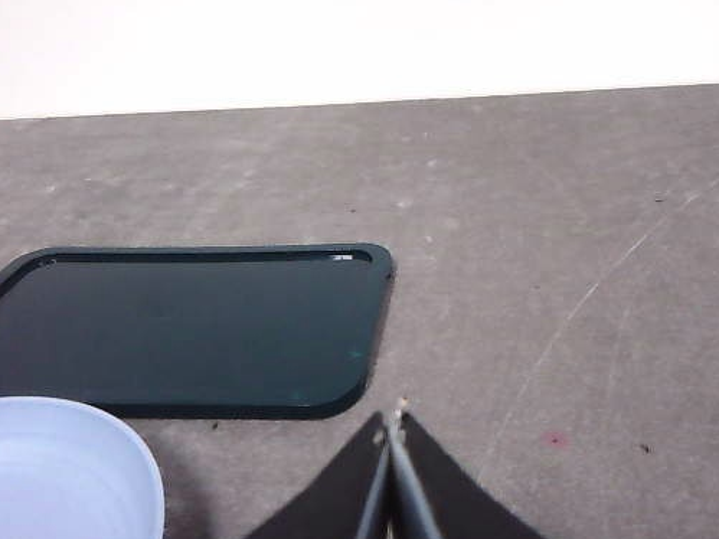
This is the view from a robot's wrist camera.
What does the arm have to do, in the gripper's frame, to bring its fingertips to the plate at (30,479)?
It's 0.163m to the left, 0.109m down and 0.143m forward in the gripper's frame.
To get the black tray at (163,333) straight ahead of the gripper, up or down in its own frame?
It's down.
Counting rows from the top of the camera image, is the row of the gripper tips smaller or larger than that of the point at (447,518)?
The row number is smaller for the gripper tips.
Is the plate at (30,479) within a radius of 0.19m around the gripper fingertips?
No.
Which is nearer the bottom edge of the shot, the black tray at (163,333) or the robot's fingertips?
The robot's fingertips are nearer the bottom of the shot than the black tray at (163,333).
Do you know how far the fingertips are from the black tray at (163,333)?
That's about 0.283m.
